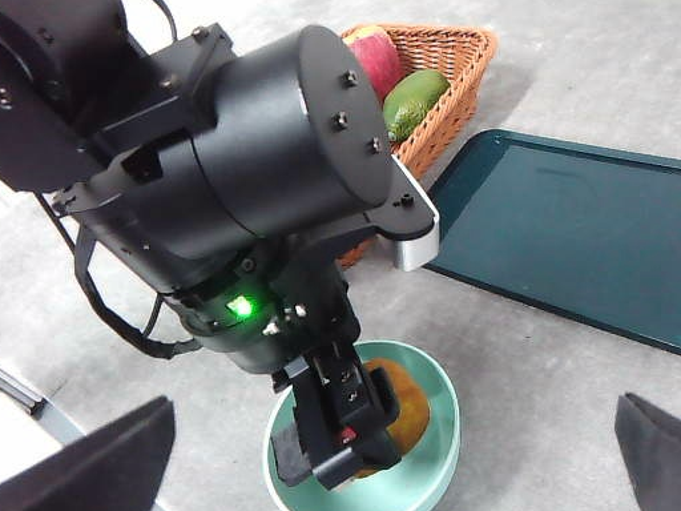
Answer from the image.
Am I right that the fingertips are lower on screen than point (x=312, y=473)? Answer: no
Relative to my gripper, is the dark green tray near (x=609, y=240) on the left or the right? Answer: right
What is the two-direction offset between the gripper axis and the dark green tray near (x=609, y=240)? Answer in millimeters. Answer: 158 right, 68 down
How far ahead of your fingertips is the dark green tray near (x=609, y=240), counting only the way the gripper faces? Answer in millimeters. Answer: 316
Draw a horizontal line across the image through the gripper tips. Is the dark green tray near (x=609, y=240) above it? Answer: yes
